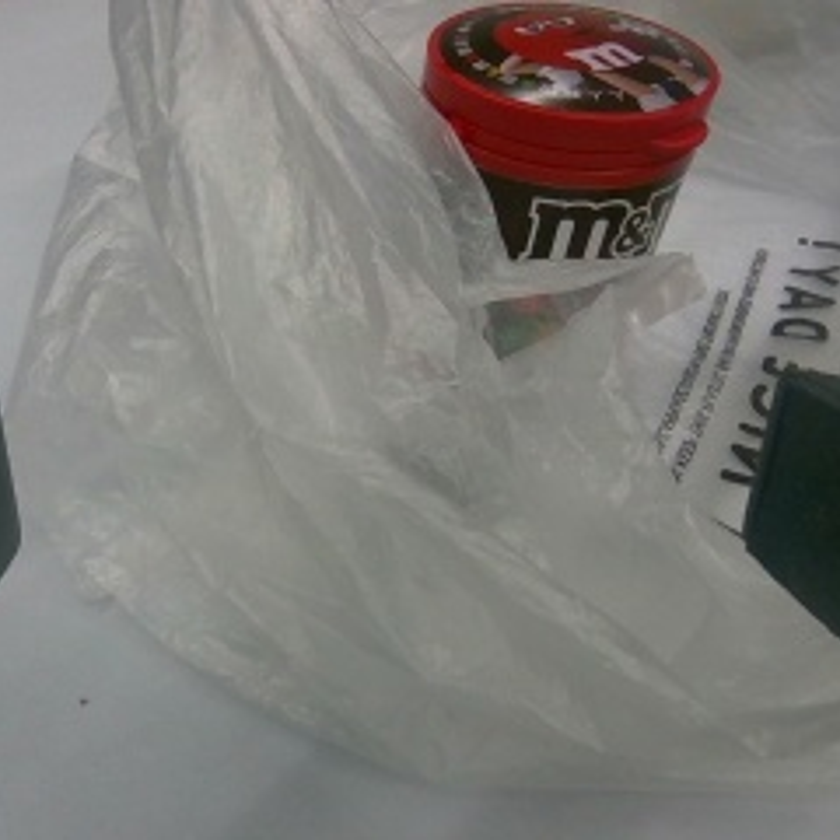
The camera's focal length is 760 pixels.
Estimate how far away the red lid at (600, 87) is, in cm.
15.9
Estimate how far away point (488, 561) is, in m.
0.087
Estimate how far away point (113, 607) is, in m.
0.155
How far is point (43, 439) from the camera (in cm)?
17.5
